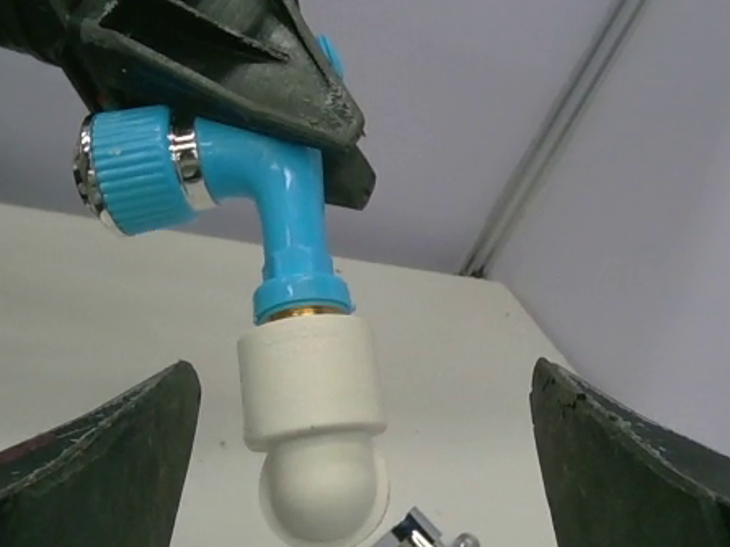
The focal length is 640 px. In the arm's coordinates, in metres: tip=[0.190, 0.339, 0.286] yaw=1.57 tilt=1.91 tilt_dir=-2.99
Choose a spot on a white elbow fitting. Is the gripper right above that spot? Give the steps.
White elbow fitting: pixel (311, 399)
Spot straight below the gripper: (347, 413)
Offset right in the image ≈ -0.009 m
Offset up in the image ≈ 0.002 m
Image right, in the arm's axes = (cos(yaw), sin(yaw)) = (cos(1.57), sin(1.57)) = (0.001, 1.000)
Image up, in the arm's axes = (-sin(yaw), cos(yaw)) = (-1.000, 0.001)
Move = offset right × image right + offset up × image up = -0.009 × (0.001, 1.000) + 0.002 × (-1.000, 0.001) = (-0.002, -0.009) m
Target = tip + move = (0.190, 0.339) + (-0.002, -0.009) = (0.188, 0.330) m
Distance to move = √((-0.002)² + (-0.009)²) = 0.009 m
Lined up (within 0.02 m)? 0.009 < 0.02, so yes
